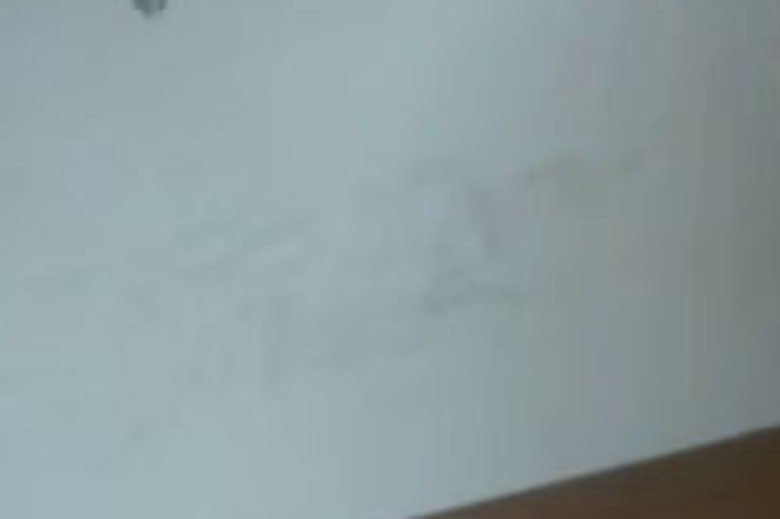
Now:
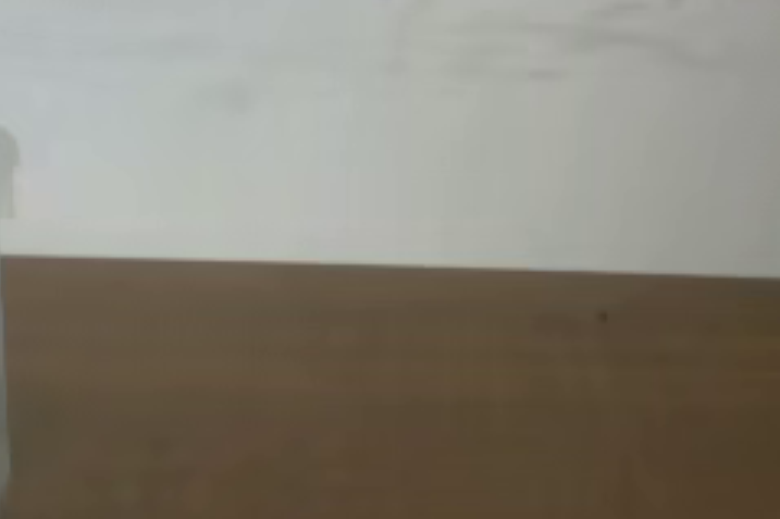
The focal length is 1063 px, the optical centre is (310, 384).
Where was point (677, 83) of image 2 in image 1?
[522, 316]
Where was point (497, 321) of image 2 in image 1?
out of view
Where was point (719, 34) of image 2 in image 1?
[543, 267]
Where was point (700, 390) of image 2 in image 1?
out of view
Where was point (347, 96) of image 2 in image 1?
[240, 405]
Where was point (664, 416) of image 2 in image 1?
out of view
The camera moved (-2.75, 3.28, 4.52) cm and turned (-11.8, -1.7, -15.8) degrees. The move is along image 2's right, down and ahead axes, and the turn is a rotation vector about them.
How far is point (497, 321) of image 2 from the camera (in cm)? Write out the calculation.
Same point in image 1: out of view, so can't triangulate
Depth by eye ~ 55.1 cm
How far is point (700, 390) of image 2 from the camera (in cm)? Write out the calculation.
Same point in image 1: out of view, so can't triangulate
Depth by eye ~ 49.0 cm
